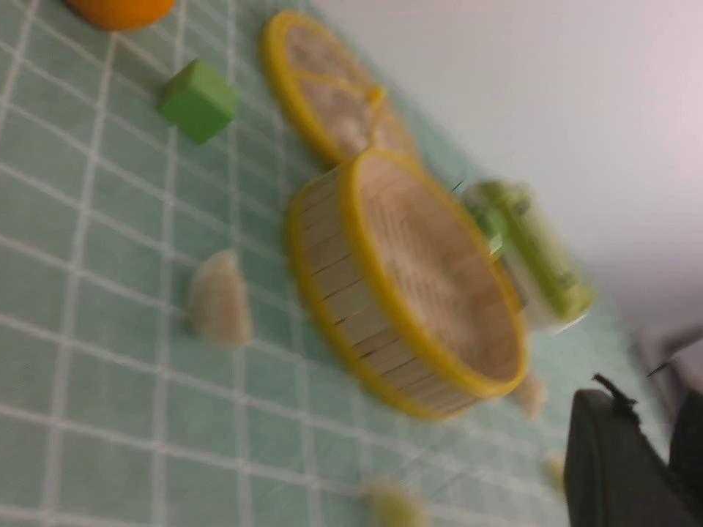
The distance from the camera to point (587,125) is 92.4 cm.
The distance from the camera to point (291,500) is 34.3 cm.
The distance from the camera to point (127,273) is 33.9 cm.
The distance from the camera to point (633,265) is 118.2 cm.
The distance from the camera to point (151,75) is 44.5 cm.
The distance from the camera to point (213,39) is 53.9 cm.
